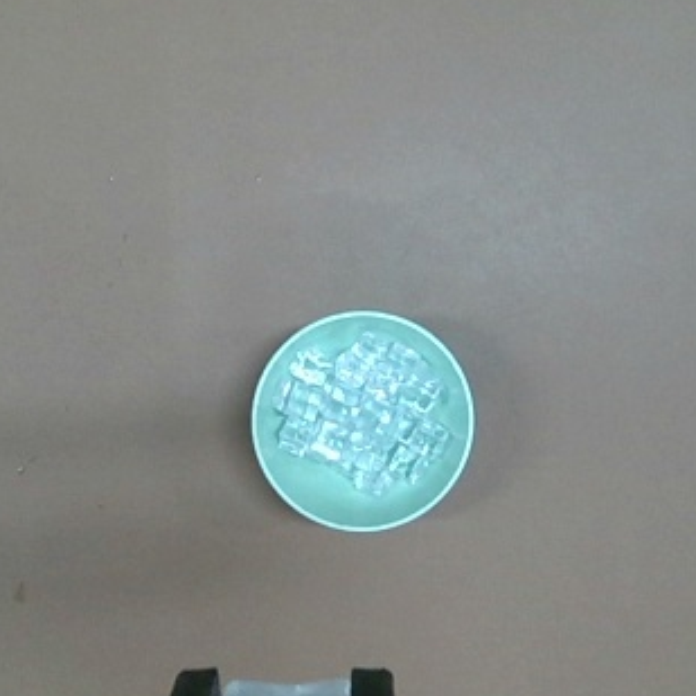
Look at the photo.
What's the camera's distance to the bowl in millimetres? Tell me briefly.
In this image, the depth of the bowl is roughly 538 mm.
I'm about to grab the bowl. How wide is it in millimetres? Tell me briefly.
The width across the bowl works out to 135 mm.
